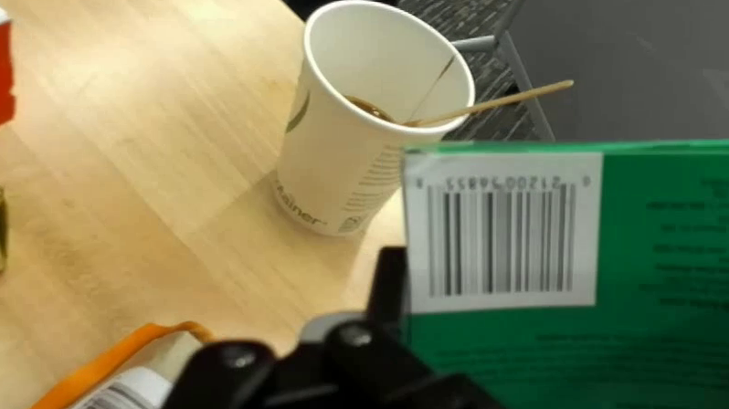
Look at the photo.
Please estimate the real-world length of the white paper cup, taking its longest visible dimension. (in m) 0.121 metres
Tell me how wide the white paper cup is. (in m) 0.075 metres
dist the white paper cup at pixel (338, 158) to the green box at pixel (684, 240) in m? 0.205 metres
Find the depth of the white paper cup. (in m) 0.320 metres
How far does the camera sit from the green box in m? 0.148 metres
